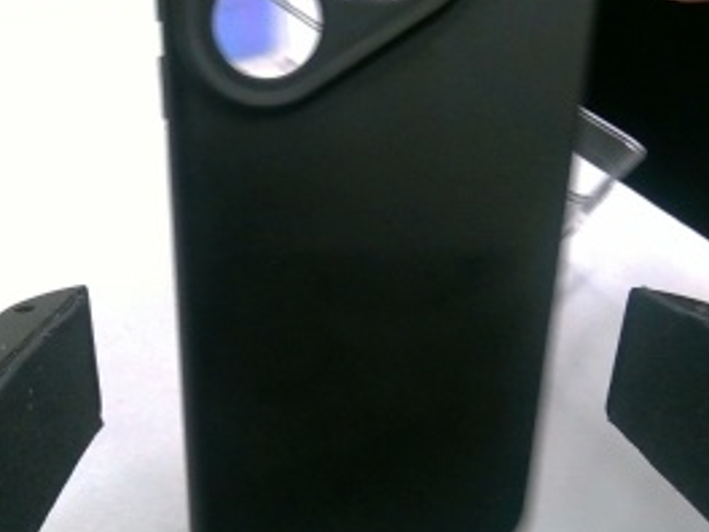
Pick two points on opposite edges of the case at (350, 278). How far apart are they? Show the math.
True size ≈ 7.6 cm
Edges: (178, 278), (554, 278)
Apparent size = 554 − 178 = 376 px
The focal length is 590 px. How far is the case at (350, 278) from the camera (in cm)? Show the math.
Depth = focal length × true size ÷ apparent size = 590 × 7.6 ÷ 376 = 11.9 cm
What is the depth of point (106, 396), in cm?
19.8
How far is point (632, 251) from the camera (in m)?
0.365
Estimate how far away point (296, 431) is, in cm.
12.0
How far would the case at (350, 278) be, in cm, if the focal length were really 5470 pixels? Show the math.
Depth = focal length × true size ÷ apparent size = 5470 × 7.6 ÷ 376 = 110.6 cm
